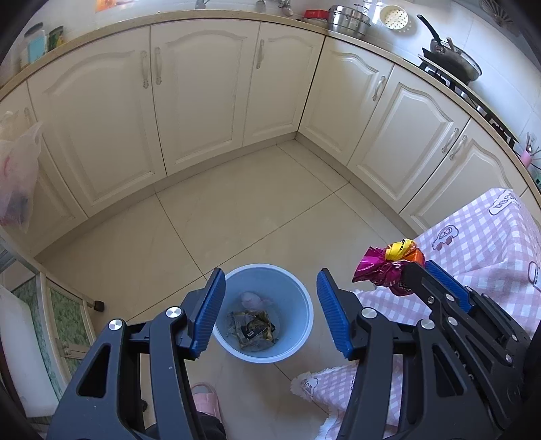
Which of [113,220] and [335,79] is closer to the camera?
[113,220]

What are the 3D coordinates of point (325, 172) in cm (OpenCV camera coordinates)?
(32.5, -28.5, 118.4)

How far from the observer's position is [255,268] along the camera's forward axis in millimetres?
503

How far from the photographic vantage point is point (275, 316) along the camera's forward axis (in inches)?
24.17

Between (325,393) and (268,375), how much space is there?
0.295 metres

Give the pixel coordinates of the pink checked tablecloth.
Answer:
[474,230]

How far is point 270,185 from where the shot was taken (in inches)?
40.83

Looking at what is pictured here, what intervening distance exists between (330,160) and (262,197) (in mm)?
520

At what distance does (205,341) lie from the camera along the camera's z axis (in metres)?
0.070

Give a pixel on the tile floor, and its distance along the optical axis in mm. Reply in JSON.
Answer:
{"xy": [236, 216], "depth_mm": 896}

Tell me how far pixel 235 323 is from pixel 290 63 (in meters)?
1.117

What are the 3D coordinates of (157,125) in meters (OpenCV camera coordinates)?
(-0.426, -0.356, 0.646)

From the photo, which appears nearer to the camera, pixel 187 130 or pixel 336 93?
pixel 187 130

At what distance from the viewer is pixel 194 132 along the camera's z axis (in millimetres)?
796

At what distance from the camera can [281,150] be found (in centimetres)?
122.7

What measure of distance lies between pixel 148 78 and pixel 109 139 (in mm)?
252

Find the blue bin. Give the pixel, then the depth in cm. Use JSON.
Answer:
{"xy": [305, 312], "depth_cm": 47.5}

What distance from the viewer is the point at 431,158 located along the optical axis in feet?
2.312

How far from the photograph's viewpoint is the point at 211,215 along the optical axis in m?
0.875

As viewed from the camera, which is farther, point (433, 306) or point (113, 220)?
point (113, 220)
